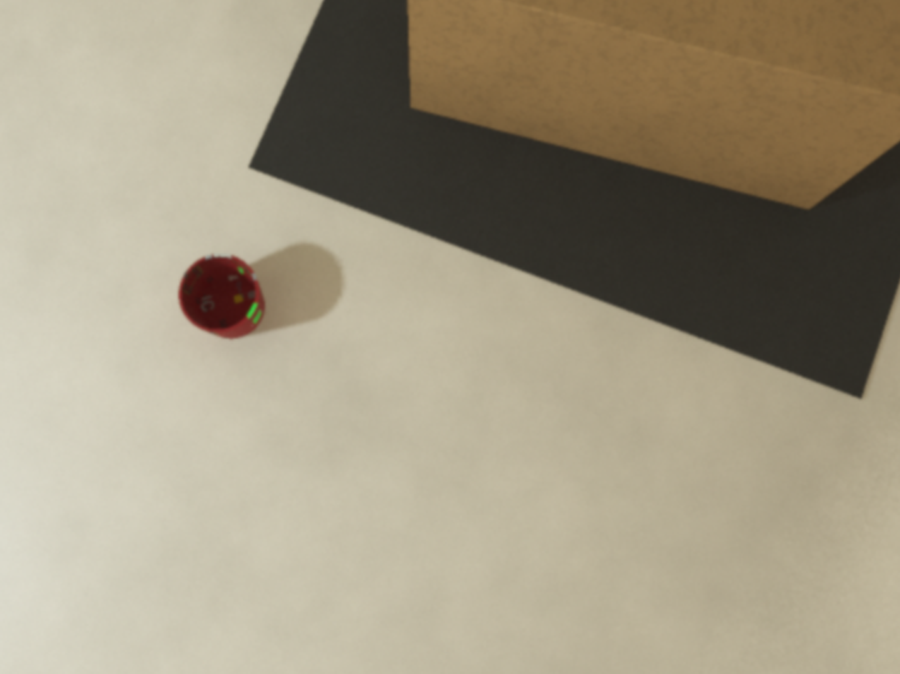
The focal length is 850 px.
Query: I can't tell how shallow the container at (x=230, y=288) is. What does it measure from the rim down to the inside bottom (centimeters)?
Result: 2.6
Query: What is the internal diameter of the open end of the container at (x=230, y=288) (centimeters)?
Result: 3.3
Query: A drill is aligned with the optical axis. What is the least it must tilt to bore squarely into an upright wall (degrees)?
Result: 79
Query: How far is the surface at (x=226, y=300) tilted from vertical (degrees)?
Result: 90
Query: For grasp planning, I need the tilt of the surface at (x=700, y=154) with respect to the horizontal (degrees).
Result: 90
